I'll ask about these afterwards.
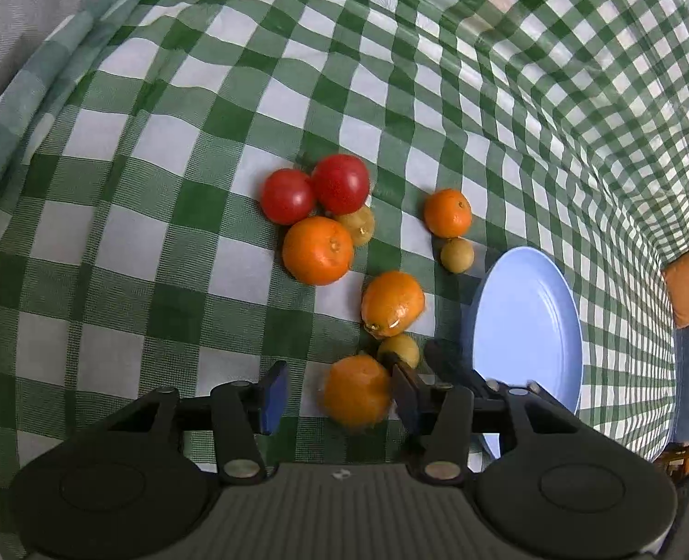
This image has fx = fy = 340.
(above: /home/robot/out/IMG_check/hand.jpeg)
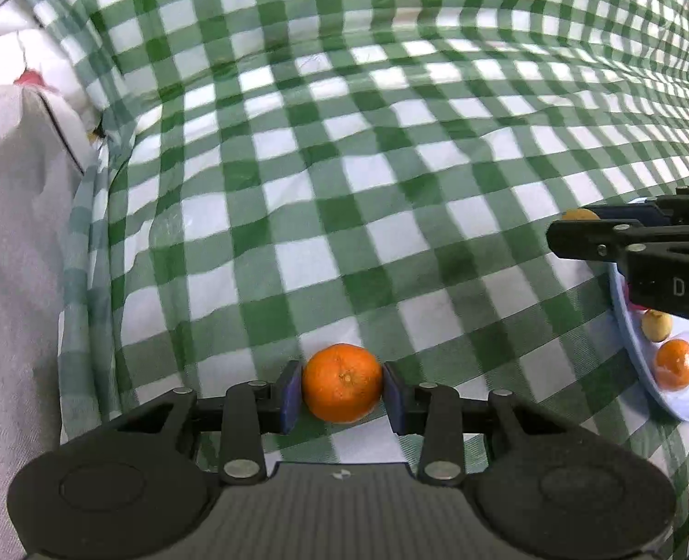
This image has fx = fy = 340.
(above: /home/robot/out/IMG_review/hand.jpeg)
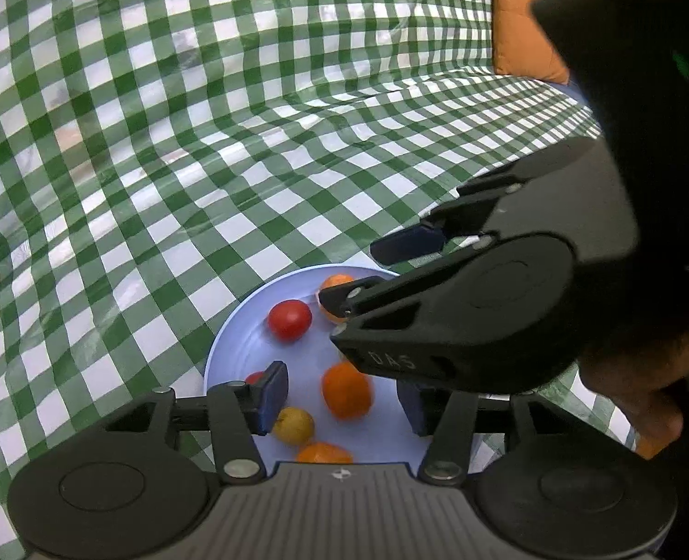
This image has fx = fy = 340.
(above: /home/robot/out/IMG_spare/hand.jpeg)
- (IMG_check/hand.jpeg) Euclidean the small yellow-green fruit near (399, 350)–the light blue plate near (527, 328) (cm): 17
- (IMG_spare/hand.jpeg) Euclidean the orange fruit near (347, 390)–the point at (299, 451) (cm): 5
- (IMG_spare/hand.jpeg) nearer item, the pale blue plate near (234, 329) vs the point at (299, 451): point at (299, 451)
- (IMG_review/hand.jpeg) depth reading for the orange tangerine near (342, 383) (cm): 14
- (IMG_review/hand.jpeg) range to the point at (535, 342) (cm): 19
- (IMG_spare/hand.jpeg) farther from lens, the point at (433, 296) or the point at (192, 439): point at (192, 439)
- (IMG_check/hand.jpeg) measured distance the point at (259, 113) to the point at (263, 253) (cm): 9
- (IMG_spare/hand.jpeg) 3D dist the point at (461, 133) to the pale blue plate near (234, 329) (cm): 48
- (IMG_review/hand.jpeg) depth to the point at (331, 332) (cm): 19
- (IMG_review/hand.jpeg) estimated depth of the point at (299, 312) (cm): 20
